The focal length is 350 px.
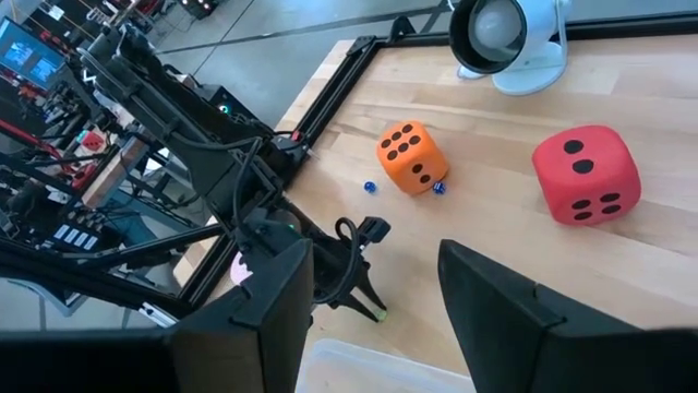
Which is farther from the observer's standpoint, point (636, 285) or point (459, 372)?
point (459, 372)

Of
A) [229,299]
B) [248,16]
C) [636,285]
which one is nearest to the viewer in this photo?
[229,299]

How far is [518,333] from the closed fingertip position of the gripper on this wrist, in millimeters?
48

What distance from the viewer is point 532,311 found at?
0.210ft

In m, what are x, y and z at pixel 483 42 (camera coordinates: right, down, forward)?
(0.183, -0.206, 0.475)

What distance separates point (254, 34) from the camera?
14.476 feet

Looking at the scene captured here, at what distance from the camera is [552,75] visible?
1.696 feet

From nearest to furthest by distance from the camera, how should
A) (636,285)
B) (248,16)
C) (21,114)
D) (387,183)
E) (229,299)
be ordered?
(229,299)
(636,285)
(387,183)
(21,114)
(248,16)

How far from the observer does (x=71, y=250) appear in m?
1.75

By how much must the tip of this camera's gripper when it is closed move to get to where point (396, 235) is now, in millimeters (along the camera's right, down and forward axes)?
(63, 42, 433)

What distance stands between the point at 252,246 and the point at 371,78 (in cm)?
56.6

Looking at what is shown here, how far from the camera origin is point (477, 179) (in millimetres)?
510

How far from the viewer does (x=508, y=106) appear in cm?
54.3

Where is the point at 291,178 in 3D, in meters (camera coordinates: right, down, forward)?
(-0.122, -0.037, 0.775)

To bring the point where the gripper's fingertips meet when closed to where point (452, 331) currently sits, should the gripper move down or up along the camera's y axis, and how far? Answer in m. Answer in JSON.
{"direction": "down", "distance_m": 0.144}

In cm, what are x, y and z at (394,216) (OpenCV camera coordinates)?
(7.3, 3.4, 56.4)

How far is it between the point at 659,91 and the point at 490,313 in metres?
0.51

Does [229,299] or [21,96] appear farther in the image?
[21,96]

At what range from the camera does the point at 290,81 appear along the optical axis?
10.360 feet

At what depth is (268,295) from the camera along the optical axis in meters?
0.07

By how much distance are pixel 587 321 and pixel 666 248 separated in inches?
15.57

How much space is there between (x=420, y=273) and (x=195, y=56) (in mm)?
5637

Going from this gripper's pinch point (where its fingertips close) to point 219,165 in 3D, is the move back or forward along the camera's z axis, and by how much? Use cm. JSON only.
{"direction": "forward", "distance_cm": 28.9}

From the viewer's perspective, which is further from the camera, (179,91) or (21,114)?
(21,114)

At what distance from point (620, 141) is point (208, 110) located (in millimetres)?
440

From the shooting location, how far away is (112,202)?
1.85 metres

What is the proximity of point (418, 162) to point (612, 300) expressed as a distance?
10.64 inches
